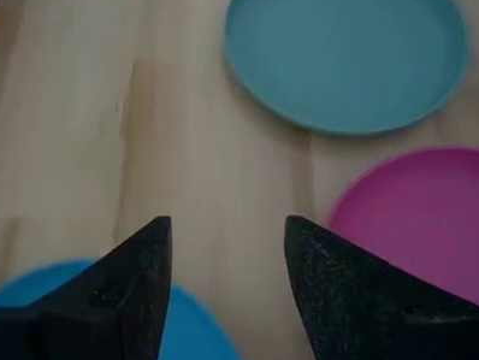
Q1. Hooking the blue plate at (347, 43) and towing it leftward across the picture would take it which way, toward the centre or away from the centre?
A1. Toward the centre.

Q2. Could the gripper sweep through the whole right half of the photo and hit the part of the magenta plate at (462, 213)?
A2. Yes.

